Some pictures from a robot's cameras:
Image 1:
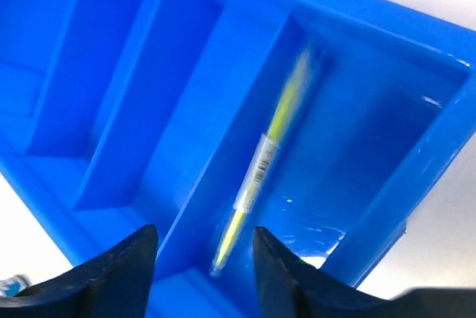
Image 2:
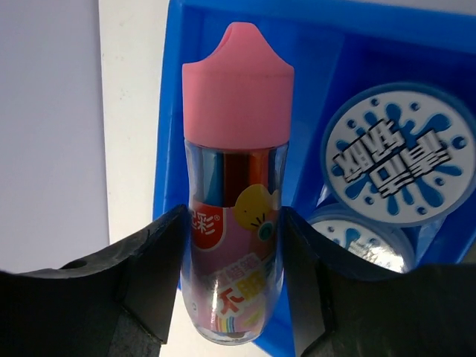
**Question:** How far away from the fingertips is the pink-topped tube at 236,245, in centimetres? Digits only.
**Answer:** 3.1

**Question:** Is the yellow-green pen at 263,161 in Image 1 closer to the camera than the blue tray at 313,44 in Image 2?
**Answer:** no

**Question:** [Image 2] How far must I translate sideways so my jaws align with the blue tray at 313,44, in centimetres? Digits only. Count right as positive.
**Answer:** +4.1

